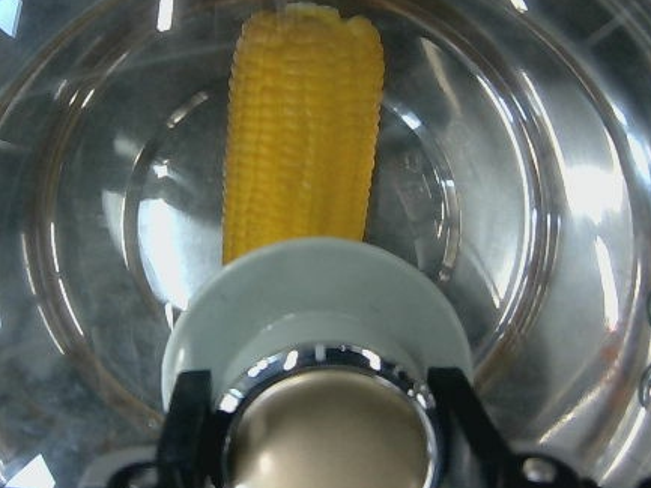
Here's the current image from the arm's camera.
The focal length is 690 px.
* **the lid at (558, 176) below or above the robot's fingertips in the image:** above
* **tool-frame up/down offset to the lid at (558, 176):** up: 4.2 cm
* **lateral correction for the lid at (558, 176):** right
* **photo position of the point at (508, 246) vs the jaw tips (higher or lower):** higher
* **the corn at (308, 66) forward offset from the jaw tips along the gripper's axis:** 6.1 cm
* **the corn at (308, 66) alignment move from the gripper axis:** right: 0.1 cm, then up: 7.9 cm
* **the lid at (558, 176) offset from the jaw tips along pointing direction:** 8.4 cm
